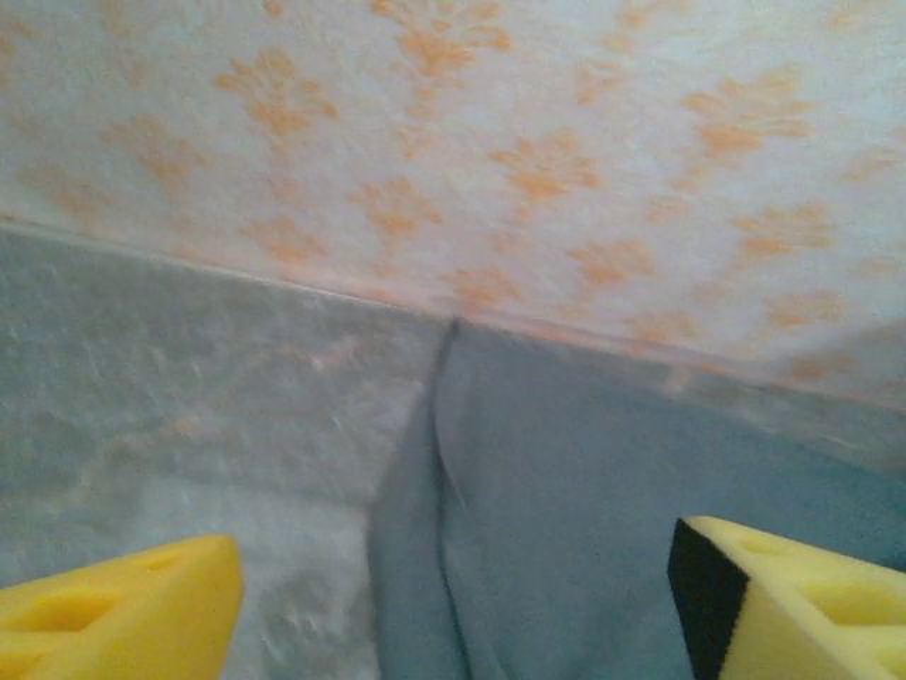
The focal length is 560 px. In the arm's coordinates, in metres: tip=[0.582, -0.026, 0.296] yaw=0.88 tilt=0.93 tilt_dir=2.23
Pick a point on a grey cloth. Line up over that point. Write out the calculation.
Grey cloth: at (542, 478)
Spot straight below the gripper: (331, 592)
Offset right in the image ≈ 0.139 m
Offset up in the image ≈ 0.075 m
Image right, in the arm's axes = (cos(yaw), sin(yaw)) = (cos(0.88), sin(0.88)) = (0.637, 0.771)
Image up, in the arm's axes = (-sin(yaw), cos(yaw)) = (-0.771, 0.637)
Move = offset right × image right + offset up × image up = 0.139 × (0.637, 0.771) + 0.075 × (-0.771, 0.637) = (0.031, 0.155) m
Goal = tip + move = (0.582, -0.026) + (0.031, 0.155) = (0.613, 0.129) m
Length of the move = √(0.031² + 0.155²) = 0.158 m
Lined up before moving (within 0.02 m)? 0.158 ≥ 0.02, so no
